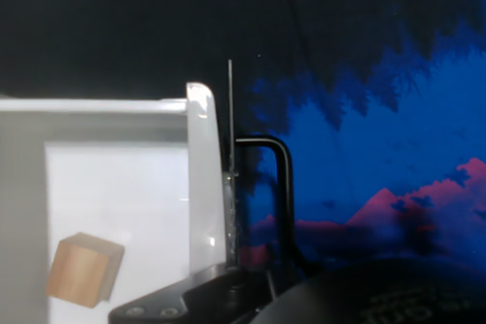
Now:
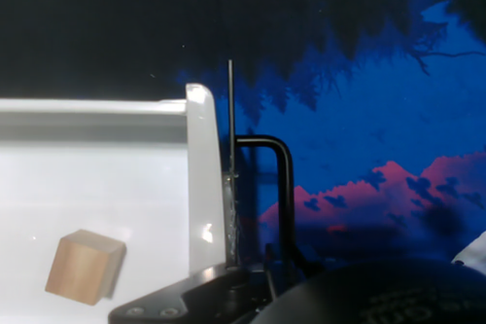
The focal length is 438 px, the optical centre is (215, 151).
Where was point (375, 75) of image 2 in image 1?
[453, 73]
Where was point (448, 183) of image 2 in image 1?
out of view
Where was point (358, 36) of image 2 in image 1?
[433, 36]
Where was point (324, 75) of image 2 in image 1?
[402, 76]
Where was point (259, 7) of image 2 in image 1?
[333, 11]
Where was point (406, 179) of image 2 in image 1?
out of view
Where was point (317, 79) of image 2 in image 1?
[396, 80]
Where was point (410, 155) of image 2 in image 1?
out of view
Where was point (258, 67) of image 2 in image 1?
[335, 71]
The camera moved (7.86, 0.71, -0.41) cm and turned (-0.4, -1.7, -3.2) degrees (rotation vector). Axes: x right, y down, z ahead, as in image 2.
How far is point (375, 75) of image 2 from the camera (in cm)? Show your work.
Match in image 1: (453, 73)
Lens distortion: small
Corrected for the turn = (453, 73) rotated by (0.4, 1.7, 3.2) degrees = (475, 83)
Parallax in x = 475 − 375 = 100 px
Pixels from centre = 475 − 215 = 260 px
Depth = (focal length × move right − pixels from centre × move ahead) ÷ parallax = (438 × 7.86 − 260 × (-0.41)) ÷ 100 = (3442.68 − (-106.6)) ÷ 100 = 3549.28 ÷ 100 = 35.5 cm
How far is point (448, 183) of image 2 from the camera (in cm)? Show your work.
Match in image 1: out of view, so can't triangulate
Depth ≈ 35.4 cm
